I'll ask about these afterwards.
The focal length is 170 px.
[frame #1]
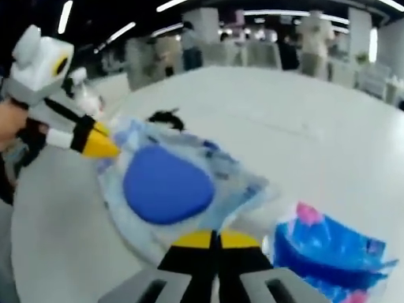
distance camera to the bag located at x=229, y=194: 13.4 cm
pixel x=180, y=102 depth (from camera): 46.8 cm
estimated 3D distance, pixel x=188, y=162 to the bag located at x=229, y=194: 6.2 cm
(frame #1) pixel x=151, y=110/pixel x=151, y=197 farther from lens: Pixel x=151, y=110
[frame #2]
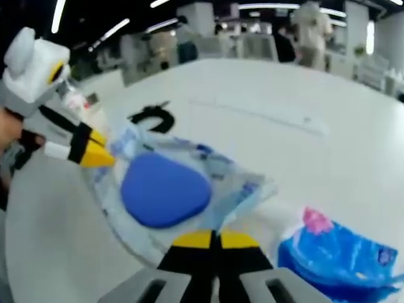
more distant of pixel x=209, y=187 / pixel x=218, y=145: Pixel x=218, y=145
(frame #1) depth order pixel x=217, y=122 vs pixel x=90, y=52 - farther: Pixel x=90, y=52
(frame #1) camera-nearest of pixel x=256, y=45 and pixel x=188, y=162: Pixel x=188, y=162
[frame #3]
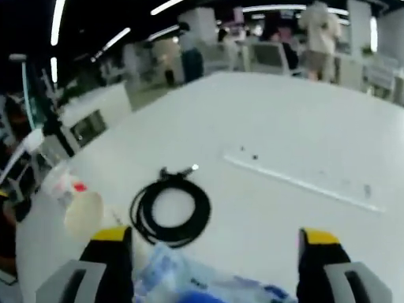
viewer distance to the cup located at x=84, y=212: 15.0 cm
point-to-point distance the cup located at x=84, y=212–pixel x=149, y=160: 18.5 cm
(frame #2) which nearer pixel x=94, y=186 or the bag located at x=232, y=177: The bag located at x=232, y=177
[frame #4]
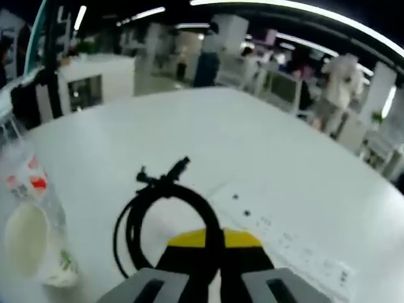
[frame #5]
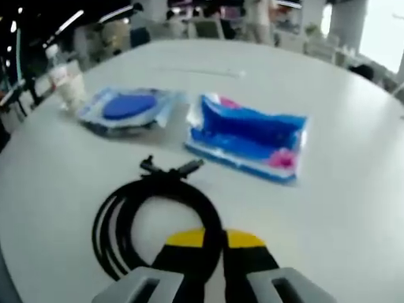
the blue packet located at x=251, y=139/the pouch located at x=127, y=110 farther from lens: The pouch
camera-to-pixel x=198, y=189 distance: 15.5 cm
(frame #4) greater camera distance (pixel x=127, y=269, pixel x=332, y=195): Pixel x=332, y=195
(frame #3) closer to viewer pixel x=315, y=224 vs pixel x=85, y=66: Pixel x=315, y=224
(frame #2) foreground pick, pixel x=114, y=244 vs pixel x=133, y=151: Pixel x=114, y=244
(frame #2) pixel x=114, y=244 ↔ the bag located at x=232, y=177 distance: 13.7 cm
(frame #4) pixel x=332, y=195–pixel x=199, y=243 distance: 34.3 cm
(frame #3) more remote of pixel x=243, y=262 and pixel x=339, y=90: Pixel x=339, y=90
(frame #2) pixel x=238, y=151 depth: 21.8 cm
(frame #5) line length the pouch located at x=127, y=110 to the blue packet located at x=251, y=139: 18.1 cm
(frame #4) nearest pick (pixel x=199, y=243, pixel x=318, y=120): Pixel x=199, y=243
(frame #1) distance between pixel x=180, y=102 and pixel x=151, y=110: 8.5 cm
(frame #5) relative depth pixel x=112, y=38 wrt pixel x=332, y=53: 162.6 cm
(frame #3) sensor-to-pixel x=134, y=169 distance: 31.3 cm
